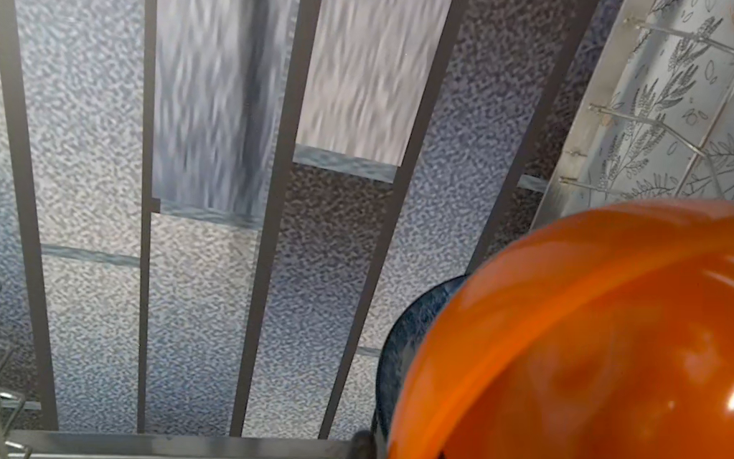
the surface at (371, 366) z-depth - 492 mm
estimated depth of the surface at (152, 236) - 393 mm
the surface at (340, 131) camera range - 348 mm
